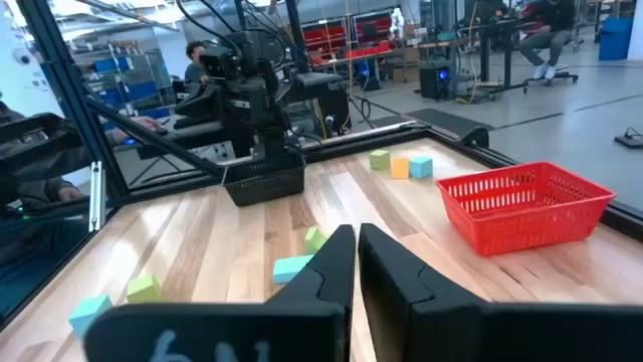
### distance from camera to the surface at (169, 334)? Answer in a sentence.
Seen from the camera, the surface at (169, 334) lies at a depth of 36 millimeters.

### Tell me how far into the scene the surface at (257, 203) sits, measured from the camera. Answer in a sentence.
From where the picture was taken, the surface at (257, 203) is about 597 millimeters away.

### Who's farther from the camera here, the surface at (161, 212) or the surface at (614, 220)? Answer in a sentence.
Between the surface at (161, 212) and the surface at (614, 220), the one lying at greater depth is the surface at (161, 212).

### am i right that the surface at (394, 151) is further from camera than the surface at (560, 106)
No.

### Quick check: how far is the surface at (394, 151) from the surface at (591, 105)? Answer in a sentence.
distance from the surface at (394, 151) to the surface at (591, 105) is roughly 3626 millimeters

